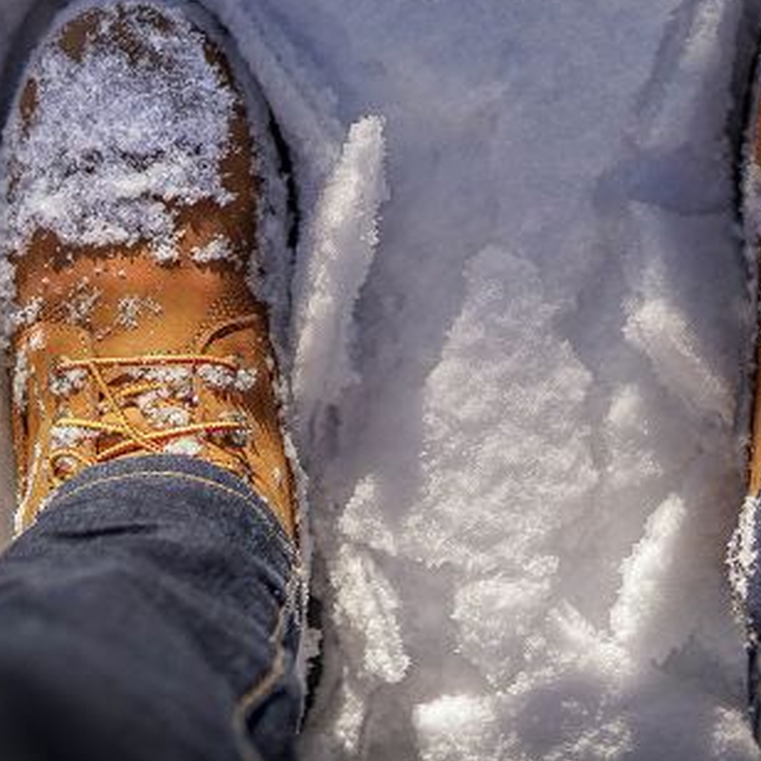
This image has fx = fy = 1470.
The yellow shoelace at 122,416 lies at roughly 0.539 m from the camera.
